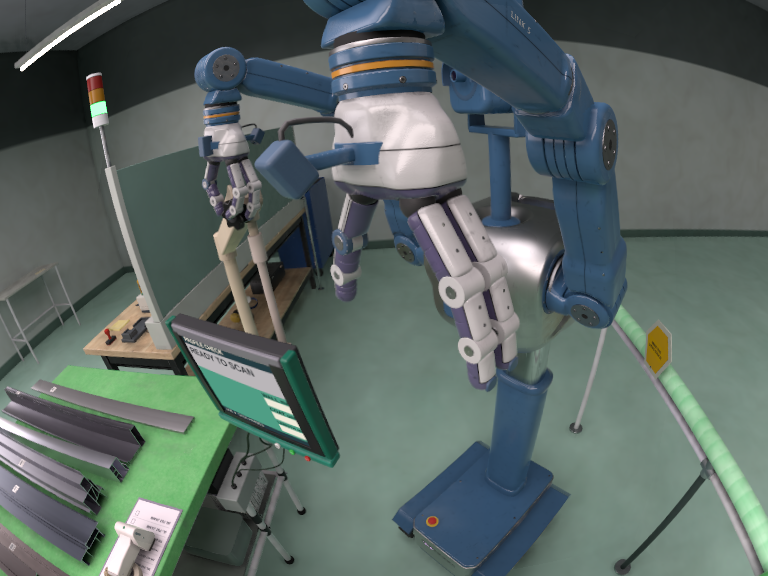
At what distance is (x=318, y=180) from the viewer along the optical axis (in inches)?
155.64

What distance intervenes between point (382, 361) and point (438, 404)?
1.903 feet

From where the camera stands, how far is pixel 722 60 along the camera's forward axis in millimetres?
2796

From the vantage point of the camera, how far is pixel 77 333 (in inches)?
131.94

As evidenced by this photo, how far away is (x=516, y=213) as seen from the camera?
74.0 centimetres

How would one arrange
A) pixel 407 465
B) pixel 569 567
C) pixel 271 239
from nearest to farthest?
1. pixel 569 567
2. pixel 407 465
3. pixel 271 239

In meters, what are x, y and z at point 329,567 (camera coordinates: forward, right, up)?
(1.274, -0.235, -1.206)

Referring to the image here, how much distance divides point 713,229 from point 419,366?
503.7cm

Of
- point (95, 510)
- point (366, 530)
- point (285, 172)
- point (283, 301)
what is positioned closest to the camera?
point (285, 172)

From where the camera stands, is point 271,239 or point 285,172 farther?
point 271,239

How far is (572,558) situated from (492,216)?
4.874 ft

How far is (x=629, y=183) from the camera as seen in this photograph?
382.7 cm

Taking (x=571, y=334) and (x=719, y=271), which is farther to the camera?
(x=719, y=271)

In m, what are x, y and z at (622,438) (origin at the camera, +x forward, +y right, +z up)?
(1.646, 1.322, -0.834)

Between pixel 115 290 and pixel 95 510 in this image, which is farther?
pixel 115 290

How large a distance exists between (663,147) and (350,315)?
4.351m

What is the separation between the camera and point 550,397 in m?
2.042

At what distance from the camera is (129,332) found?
4.836 feet

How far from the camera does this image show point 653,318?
8.387 ft

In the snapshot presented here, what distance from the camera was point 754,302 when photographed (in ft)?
7.973

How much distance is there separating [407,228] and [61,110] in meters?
5.688

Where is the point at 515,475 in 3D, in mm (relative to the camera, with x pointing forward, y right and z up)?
(1188, 484, -690)

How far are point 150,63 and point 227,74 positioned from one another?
192.37 inches
